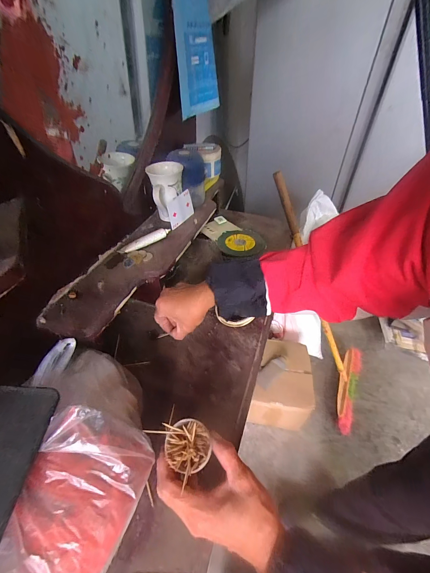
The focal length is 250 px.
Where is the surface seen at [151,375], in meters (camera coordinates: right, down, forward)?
(-0.105, 0.148, 0.418)

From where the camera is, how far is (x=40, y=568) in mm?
199

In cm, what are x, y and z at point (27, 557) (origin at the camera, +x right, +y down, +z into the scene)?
(-14.8, 21.4, 20.0)

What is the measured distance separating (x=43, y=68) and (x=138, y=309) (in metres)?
0.38

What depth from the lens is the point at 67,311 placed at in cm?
37.3

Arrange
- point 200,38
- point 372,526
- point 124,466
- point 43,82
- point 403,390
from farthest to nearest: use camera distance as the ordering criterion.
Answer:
point 403,390, point 372,526, point 200,38, point 43,82, point 124,466

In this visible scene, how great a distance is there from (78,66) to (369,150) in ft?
3.83

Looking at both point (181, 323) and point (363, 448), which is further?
point (363, 448)

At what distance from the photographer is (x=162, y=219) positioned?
0.58 metres

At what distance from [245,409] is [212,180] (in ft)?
1.87

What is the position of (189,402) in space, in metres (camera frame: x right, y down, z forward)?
(-0.039, 0.178, 0.388)

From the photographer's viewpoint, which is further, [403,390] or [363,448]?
[403,390]

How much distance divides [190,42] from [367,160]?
0.94m

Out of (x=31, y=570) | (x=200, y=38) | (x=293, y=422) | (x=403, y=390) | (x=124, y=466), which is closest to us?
(x=31, y=570)

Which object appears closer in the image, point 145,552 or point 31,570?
point 31,570

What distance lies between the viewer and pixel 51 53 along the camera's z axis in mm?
308

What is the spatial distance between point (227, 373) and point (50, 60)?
1.604 feet

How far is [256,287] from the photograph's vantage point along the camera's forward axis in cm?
36.9

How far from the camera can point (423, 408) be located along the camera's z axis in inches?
43.16

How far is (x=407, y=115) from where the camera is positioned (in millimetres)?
1006

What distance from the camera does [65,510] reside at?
0.22 m

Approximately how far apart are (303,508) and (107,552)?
0.86 m

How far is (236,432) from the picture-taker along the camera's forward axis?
0.37 m
